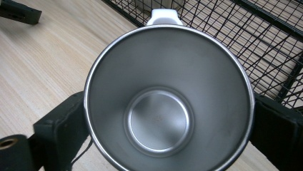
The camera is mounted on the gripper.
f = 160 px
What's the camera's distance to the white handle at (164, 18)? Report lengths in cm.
It's about 10.0 cm away.
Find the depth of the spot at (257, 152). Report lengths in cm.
The camera is 16.3 cm from the spot at (257, 152).
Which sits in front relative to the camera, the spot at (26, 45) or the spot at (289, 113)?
The spot at (289, 113) is closer to the camera.
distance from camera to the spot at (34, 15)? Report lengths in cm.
Somewhere near 20.9 cm.
